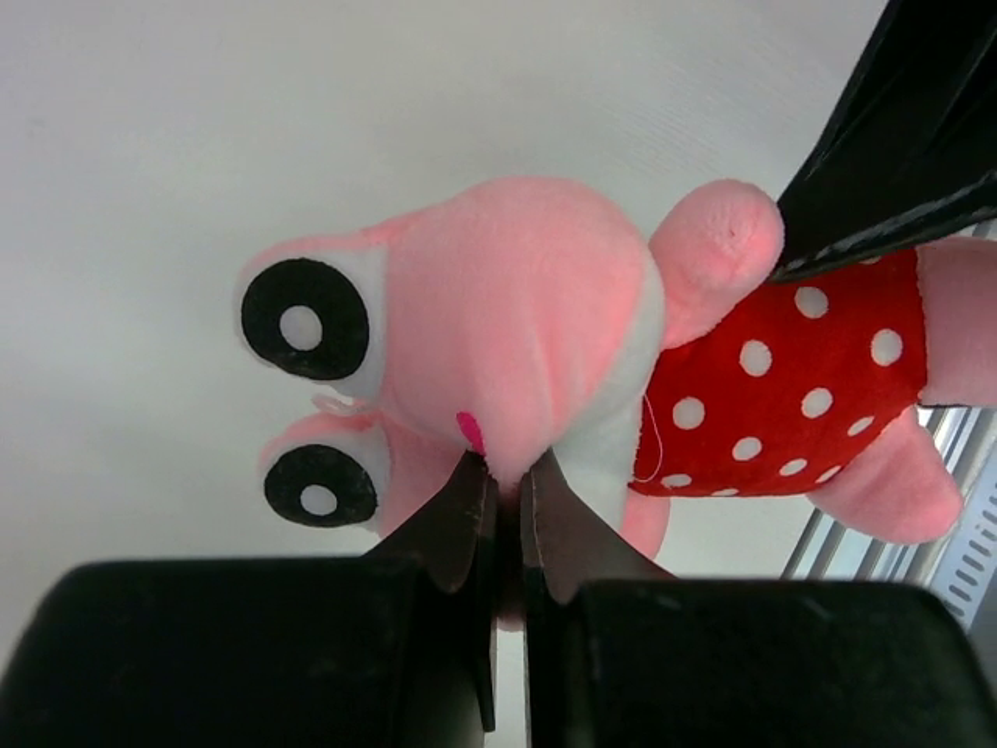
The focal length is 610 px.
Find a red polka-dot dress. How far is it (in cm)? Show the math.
Position in the image: (764, 405)
Endpoints: (643, 424), (924, 353)
Apparent size = √((924 - 643)² + (424 - 353)²) = 290 px
Physical size ≈ 6.9 cm
Distance from the camera = focal length × physical size / apparent size = 610 × 6.9 / 290 = 14.5 cm
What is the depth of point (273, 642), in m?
0.03
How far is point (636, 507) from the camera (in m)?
0.18
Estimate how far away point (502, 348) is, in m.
0.12
